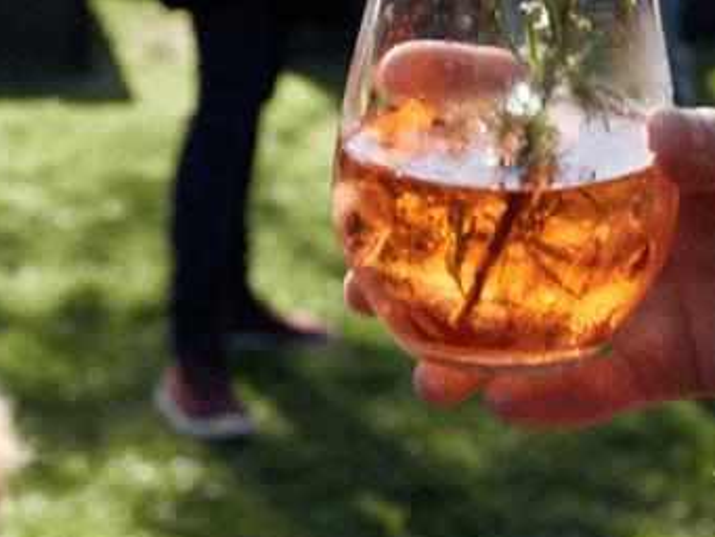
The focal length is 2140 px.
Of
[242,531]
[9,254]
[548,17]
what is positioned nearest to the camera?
[548,17]

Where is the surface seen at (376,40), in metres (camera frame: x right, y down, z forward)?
(0.01, -0.13, 1.25)

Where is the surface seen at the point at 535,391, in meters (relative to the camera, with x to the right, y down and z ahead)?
(0.12, 0.08, 1.45)

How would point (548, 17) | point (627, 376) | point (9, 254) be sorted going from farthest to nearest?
1. point (9, 254)
2. point (627, 376)
3. point (548, 17)

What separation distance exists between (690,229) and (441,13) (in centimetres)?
34

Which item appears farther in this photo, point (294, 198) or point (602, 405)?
point (294, 198)

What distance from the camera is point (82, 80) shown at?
729 cm

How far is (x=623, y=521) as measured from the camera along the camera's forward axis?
4.24 meters

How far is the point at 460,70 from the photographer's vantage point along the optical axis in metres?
1.21

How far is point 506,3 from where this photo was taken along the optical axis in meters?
1.20

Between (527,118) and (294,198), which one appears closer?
(527,118)

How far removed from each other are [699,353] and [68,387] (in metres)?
3.49

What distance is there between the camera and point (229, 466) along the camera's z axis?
4498 millimetres

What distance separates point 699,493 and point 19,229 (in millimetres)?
2243

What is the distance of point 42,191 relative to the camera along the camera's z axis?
614 cm

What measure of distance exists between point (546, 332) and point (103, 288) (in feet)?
14.0

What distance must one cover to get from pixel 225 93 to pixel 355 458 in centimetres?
83

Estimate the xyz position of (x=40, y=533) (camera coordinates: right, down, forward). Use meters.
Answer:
(-0.61, 0.51, 4.16)

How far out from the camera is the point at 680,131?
4.13 feet

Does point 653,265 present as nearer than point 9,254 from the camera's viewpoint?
Yes

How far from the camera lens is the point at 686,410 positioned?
478 cm

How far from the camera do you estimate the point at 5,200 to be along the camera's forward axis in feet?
19.8

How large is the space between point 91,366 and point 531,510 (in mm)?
1194
